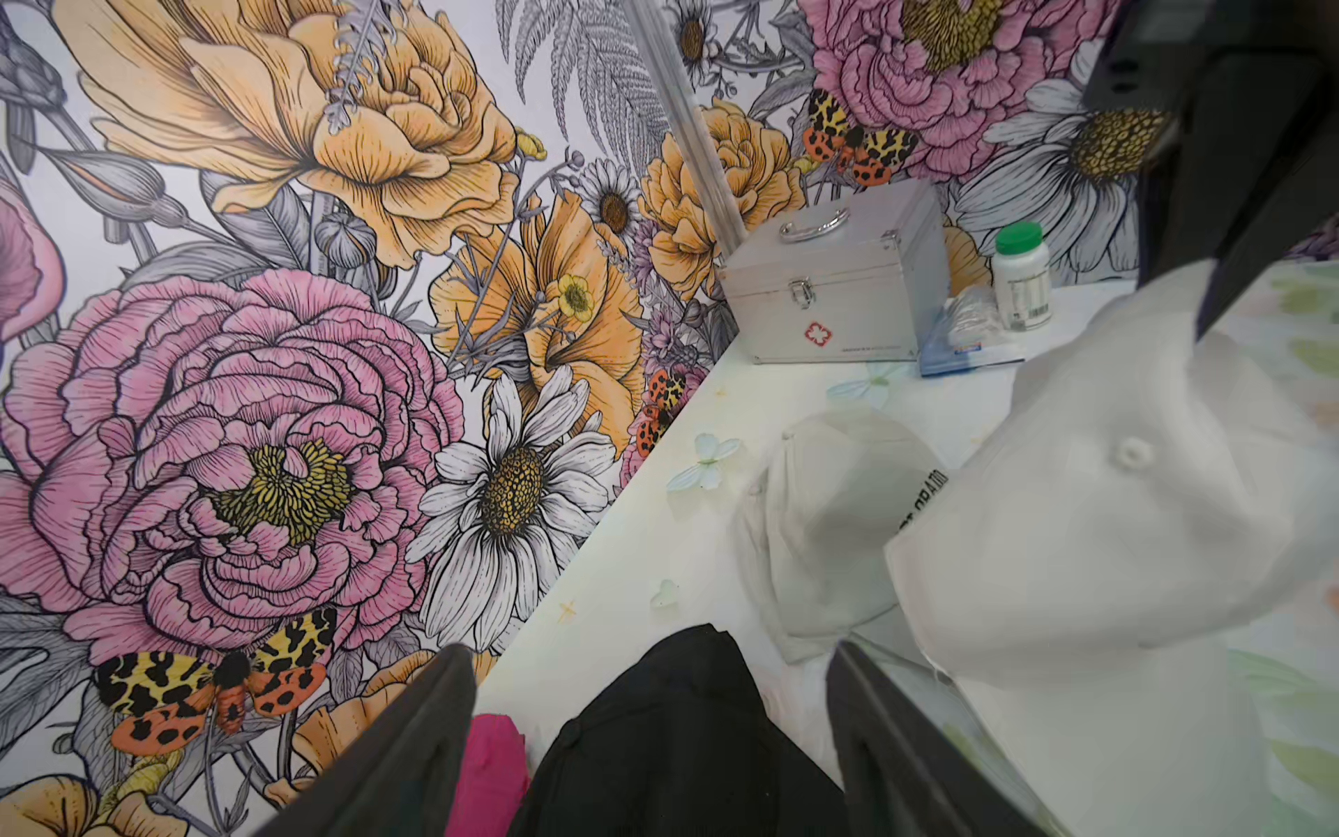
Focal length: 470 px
How long do you think the white green-lidded bottle is (m)?

0.111 m

What is the distance between the camera and the white green-lidded bottle (m)?

0.505 m

